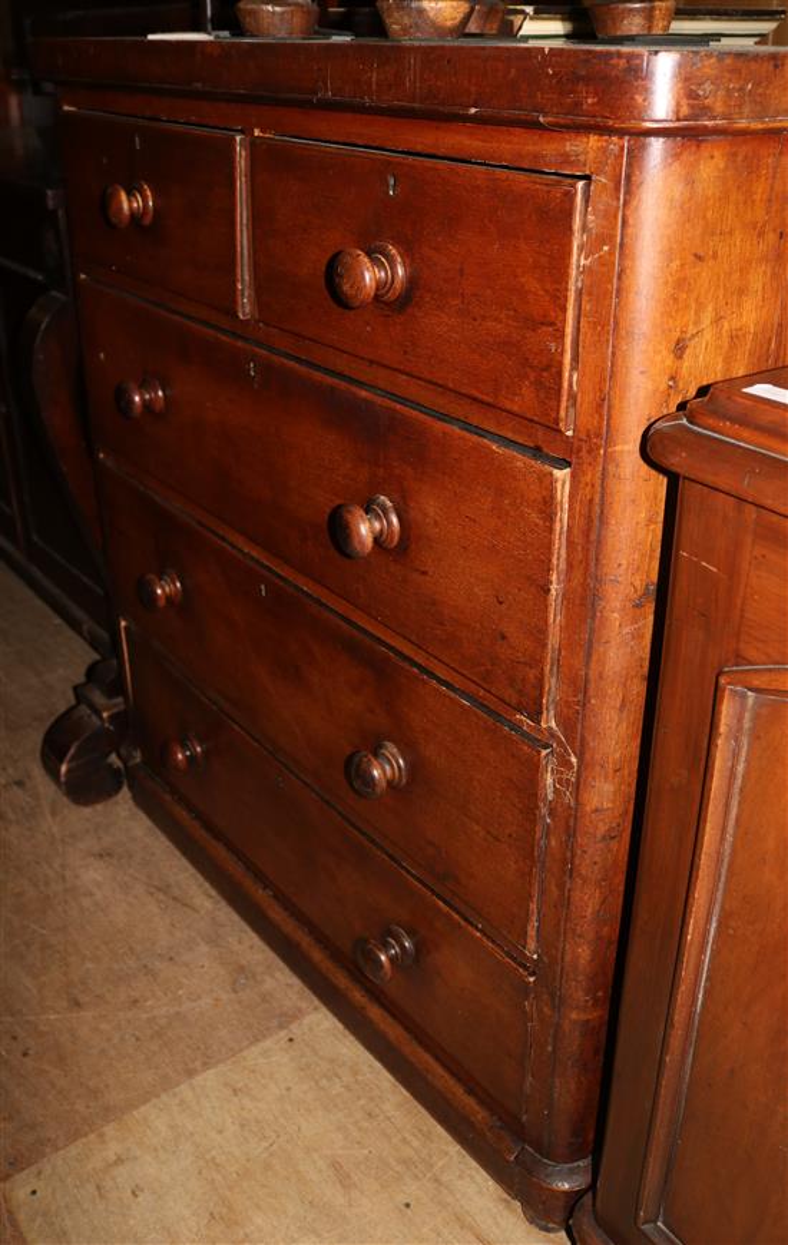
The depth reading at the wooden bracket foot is 2.90 m.
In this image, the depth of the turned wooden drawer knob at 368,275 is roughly 1.81 m.
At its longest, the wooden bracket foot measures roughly 0.24 m.
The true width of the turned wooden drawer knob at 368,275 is 0.05 m.
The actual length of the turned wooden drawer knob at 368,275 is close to 0.08 m.
